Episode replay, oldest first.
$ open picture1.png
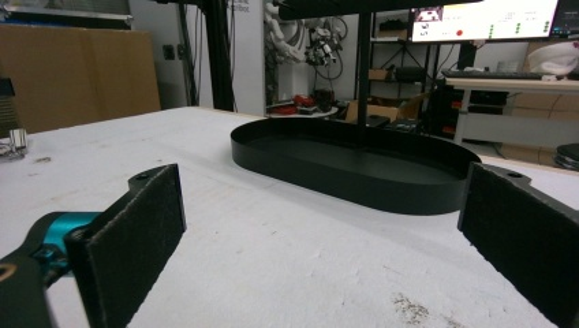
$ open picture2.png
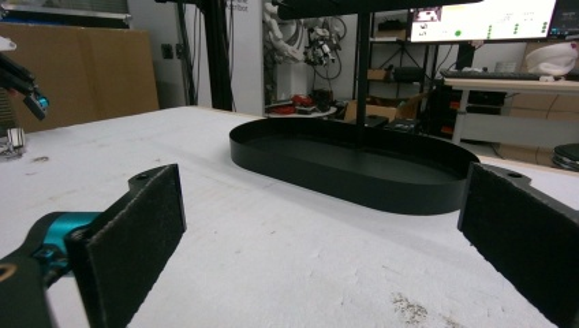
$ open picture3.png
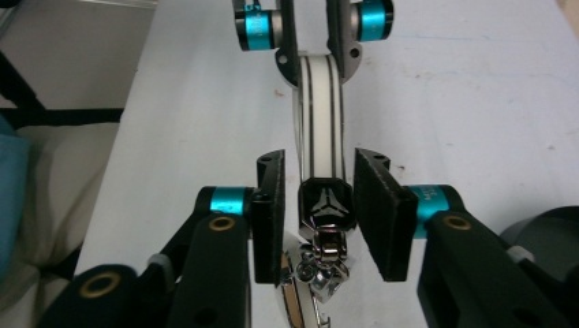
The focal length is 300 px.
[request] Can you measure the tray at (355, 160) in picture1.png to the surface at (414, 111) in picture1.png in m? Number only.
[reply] 2.44
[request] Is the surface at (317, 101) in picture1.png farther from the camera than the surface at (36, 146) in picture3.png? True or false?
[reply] true
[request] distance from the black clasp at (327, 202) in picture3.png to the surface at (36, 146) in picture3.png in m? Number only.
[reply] 0.46
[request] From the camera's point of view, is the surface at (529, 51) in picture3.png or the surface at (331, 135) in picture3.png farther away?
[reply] surface at (529, 51) in picture3.png
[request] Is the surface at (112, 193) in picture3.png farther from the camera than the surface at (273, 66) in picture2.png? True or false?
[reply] false
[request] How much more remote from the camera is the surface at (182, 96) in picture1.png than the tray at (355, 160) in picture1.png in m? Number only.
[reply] 1.96
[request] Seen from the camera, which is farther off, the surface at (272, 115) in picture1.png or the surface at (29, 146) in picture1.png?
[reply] surface at (272, 115) in picture1.png
